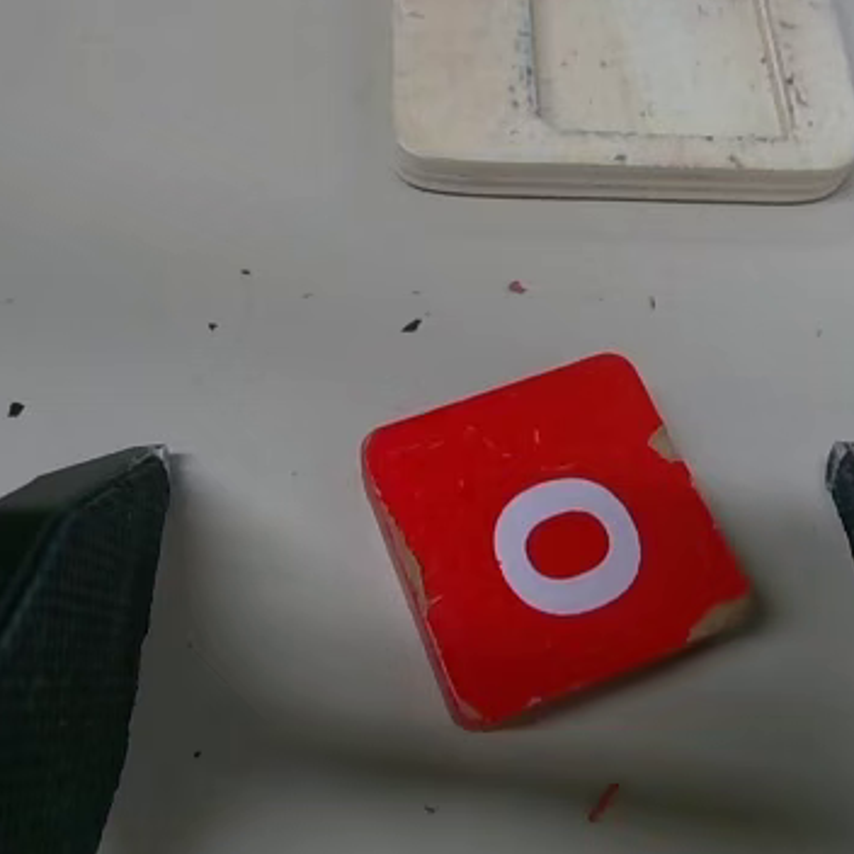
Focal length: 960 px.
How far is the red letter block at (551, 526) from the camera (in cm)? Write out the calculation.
Real span ≈ 3.0 cm
Edges: (497, 392), (612, 678)
Span in pixels = √((612 − 497)² + (678 − 392)²) = 308 px
Distance from the camera = focal length × real span / span in pixels = 960 × 3.0 / 308 = 9.4 cm
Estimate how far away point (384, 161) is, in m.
0.120
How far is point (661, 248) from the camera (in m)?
0.115
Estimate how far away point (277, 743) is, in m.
0.090
